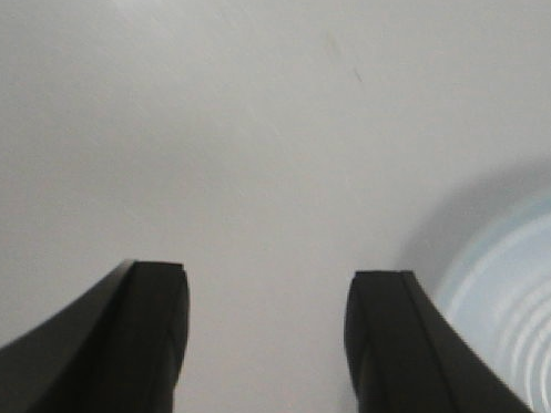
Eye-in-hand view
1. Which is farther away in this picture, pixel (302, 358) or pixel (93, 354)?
pixel (302, 358)
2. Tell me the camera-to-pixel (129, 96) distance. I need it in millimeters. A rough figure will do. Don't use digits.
two hundred sixty-five millimetres
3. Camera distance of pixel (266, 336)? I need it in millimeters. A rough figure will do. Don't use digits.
two hundred sixty-five millimetres
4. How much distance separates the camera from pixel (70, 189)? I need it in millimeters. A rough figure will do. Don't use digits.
two hundred seventy-one millimetres
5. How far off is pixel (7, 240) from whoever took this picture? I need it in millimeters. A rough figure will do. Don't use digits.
two hundred seventy-five millimetres
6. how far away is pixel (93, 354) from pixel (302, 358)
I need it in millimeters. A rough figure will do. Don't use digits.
one hundred ninety-one millimetres
